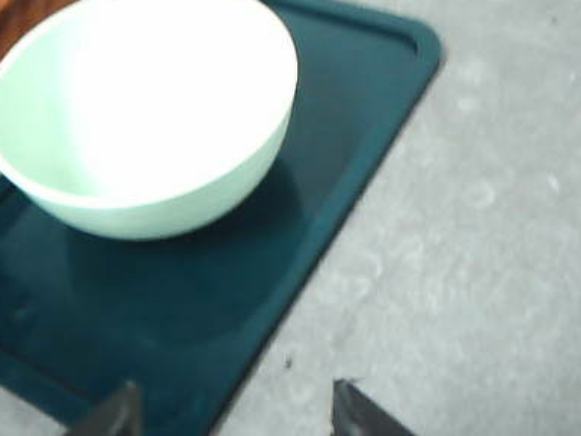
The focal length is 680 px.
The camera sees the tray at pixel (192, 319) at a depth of 11 inches.
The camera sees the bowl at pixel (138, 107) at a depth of 13 inches.
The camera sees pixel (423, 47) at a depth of 14 inches.
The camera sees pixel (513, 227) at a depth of 12 inches.
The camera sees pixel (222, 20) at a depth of 13 inches.
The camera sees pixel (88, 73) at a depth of 13 inches.
